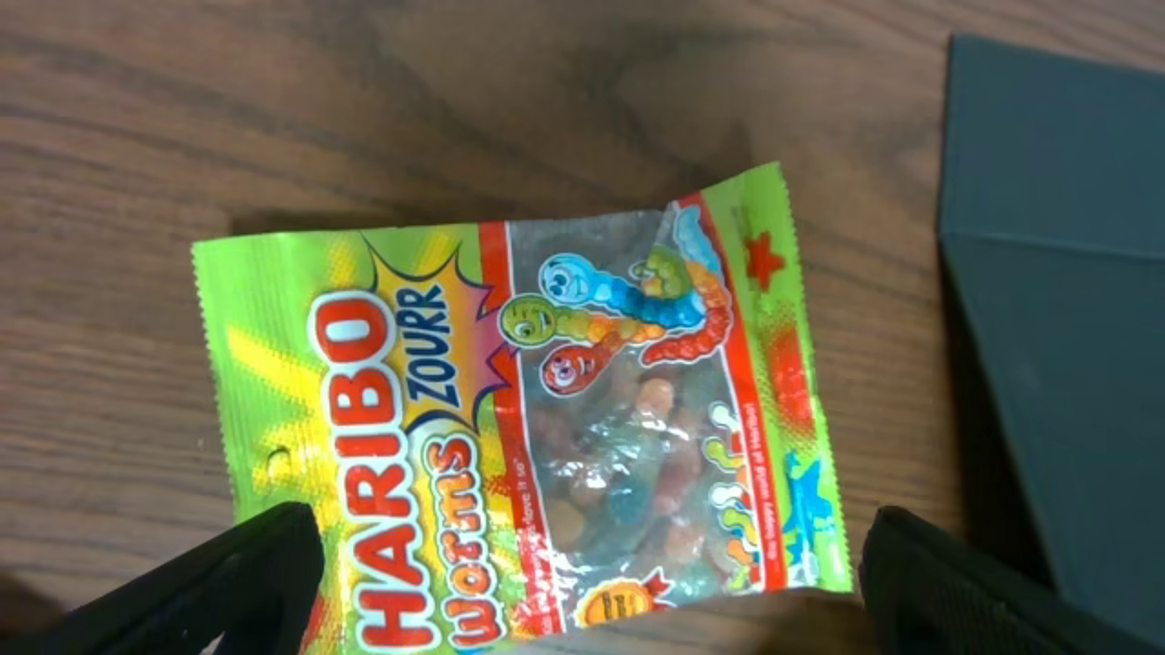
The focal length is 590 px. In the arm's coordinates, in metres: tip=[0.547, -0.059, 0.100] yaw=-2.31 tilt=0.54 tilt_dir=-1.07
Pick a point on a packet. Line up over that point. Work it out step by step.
Packet: at (519, 390)
Going straight down, the gripper lands at: (529, 453)
Gap right in the picture ≈ -0.003 m
Gap up in the picture ≈ 0.019 m
Picture right, in the arm's axes = (cos(yaw), sin(yaw)) = (cos(-2.31), sin(-2.31)) = (-0.674, -0.739)
Picture up, in the arm's axes = (-sin(yaw), cos(yaw)) = (0.739, -0.674)
Move = gap right * picture right + gap up * picture up = -0.003 * (-0.674, -0.739) + 0.019 * (0.739, -0.674) = (0.016, -0.011) m
New position = tip + move = (0.547, -0.059) + (0.016, -0.011) = (0.563, -0.070) m
Distance to move = sqrt(0.016^2 + (-0.011)^2) = 0.019 m
Already lined up (within 0.02 m)? 0.019 < 0.02, so yes
